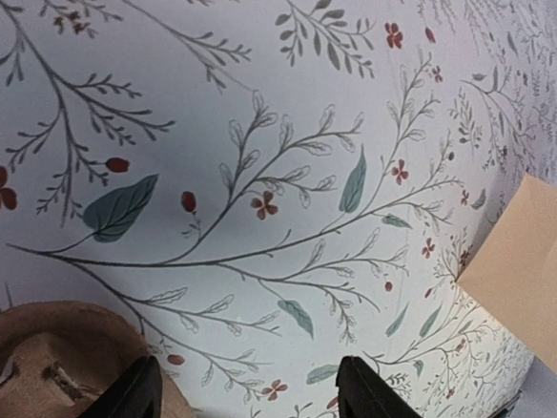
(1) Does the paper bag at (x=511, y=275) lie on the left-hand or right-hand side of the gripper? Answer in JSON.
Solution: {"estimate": "right"}
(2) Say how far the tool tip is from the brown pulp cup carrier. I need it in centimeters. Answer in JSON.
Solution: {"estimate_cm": 8}
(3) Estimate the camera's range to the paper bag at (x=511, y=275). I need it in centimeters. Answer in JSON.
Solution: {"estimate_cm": 18}
